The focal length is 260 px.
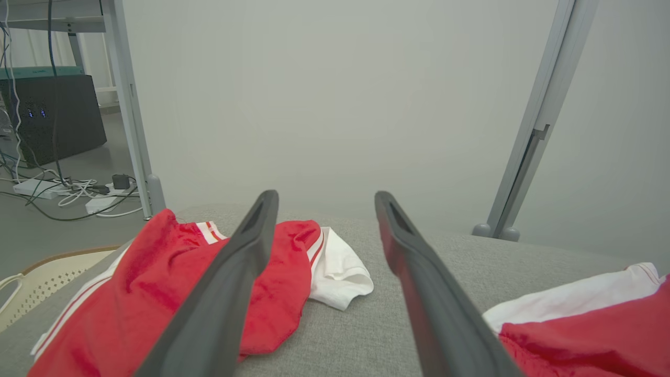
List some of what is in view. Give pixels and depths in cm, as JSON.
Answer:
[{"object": "pale wall", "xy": [335, 93], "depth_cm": 60.1}]

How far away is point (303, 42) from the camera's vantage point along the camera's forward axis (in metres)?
0.570

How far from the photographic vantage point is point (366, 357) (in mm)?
198

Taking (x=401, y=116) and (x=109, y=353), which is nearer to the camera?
(x=109, y=353)

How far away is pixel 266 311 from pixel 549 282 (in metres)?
0.315

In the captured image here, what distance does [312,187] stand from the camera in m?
0.706

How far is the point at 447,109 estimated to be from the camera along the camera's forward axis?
0.570 meters

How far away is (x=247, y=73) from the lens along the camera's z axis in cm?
61.7

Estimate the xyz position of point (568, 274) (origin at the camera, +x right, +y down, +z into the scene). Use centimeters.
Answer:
(28.8, 11.1, 30.7)

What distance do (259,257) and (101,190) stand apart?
147.8 centimetres

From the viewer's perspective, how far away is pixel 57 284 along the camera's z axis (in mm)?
572

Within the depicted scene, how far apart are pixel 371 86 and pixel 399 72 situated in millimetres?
65

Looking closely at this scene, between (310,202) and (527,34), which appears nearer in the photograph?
(527,34)

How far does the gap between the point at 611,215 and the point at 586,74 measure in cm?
34.5

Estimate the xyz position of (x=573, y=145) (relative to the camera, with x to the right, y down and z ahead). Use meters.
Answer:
(0.526, -0.087, 0.547)

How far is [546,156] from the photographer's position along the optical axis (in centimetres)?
56.7

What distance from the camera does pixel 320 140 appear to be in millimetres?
650

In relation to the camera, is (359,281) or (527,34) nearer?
(359,281)
